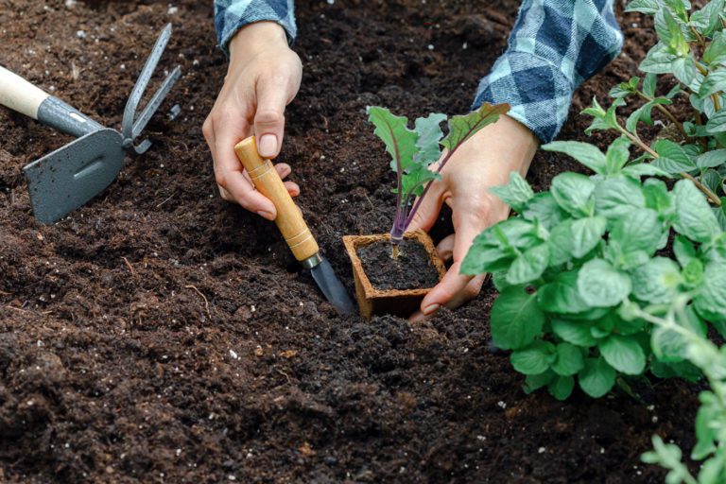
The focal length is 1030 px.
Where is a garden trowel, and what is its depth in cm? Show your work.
Location: (293, 225)
Edges: (242, 140), (346, 312)
Size in the image = sqrt((346 - 242)**2 + (312 - 140)**2) = 201 px
Actual size ~ 16.9 cm
Depth = focal length * actual size / size in the image = 1030 * 16.9 / 201 = 86.6 cm
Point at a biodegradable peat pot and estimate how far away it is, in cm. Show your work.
Location: (388, 296)
Edges: (355, 290), (440, 259)
Size in the image = sqrt((440 - 355)**2 + (290 - 259)**2) = 90 px
Actual size ~ 7.4 cm
Depth = focal length * actual size / size in the image = 1030 * 7.4 / 90 = 84.7 cm
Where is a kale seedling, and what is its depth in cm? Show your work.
Location: (423, 154)
Edges: (392, 256), (485, 103)
Size in the image = sqrt((485 - 392)**2 + (256 - 103)**2) = 179 px
Actual size ~ 14.1 cm
Depth = focal length * actual size / size in the image = 1030 * 14.1 / 179 = 81.1 cm
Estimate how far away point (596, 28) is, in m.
0.950
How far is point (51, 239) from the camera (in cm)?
87.6
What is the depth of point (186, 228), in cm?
91.4
